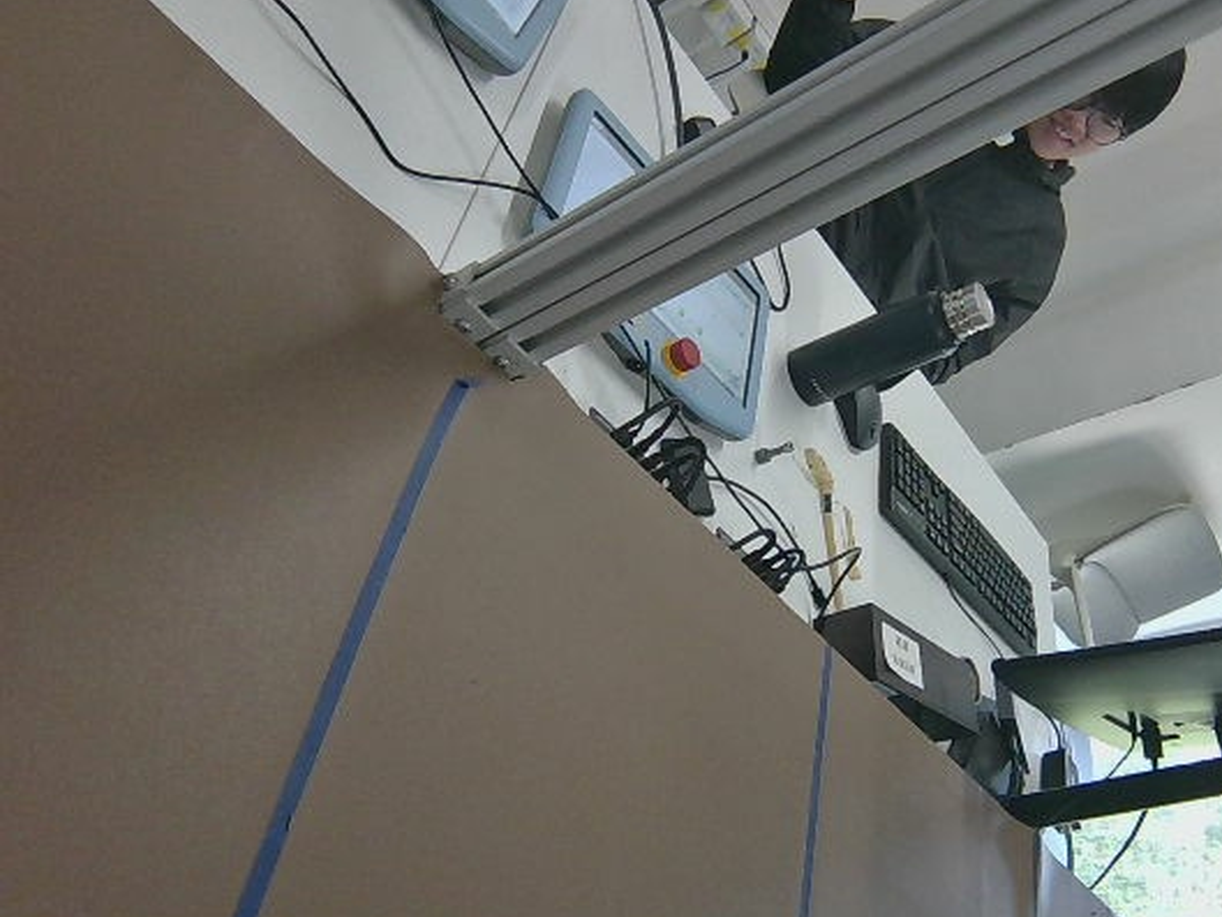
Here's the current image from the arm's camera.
> What is the depth value of the black bottle at <915, 331>? Roughly is fine.
Approximately 1132 millimeters.
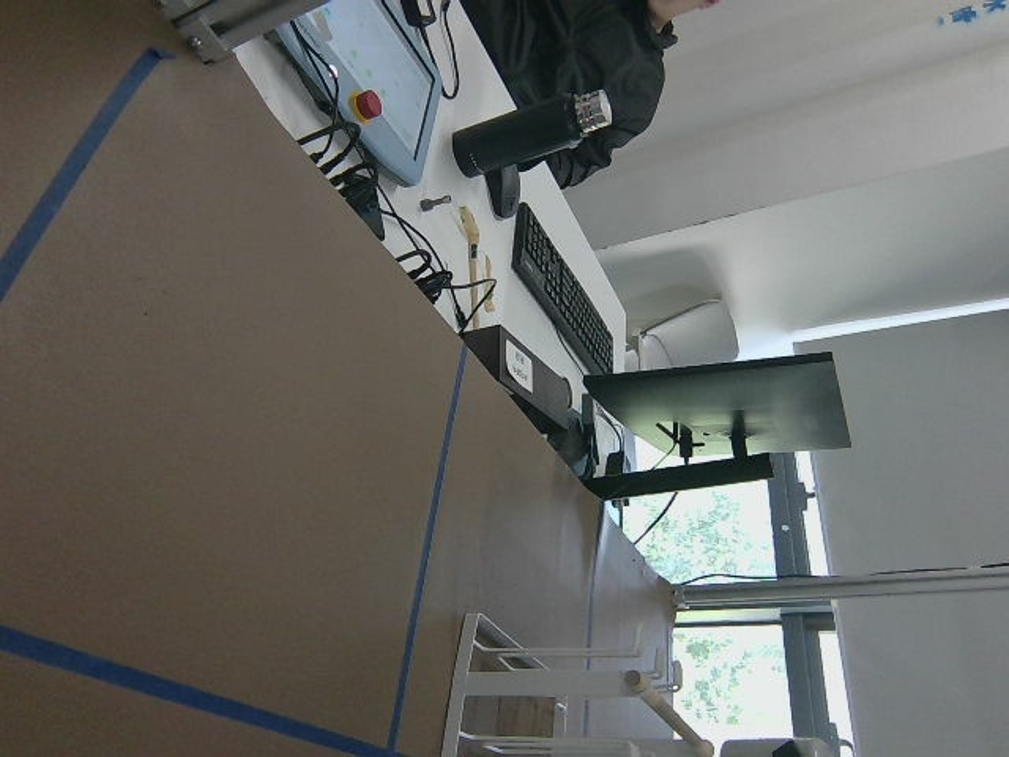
> What is the depth value of the black bottle at <530, 133>? Roughly is fine.
Approximately 1024 millimeters.
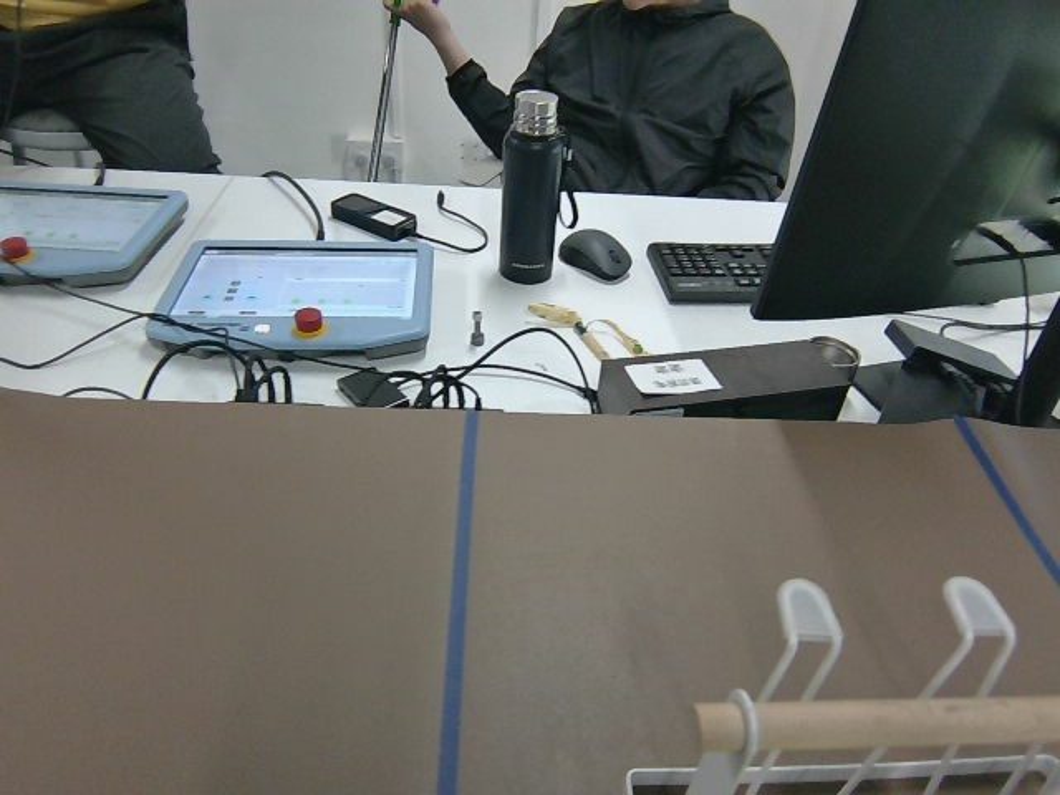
> What is the depth value of the monitor at <929, 181>? Roughly is fine.
Approximately 620 millimeters.
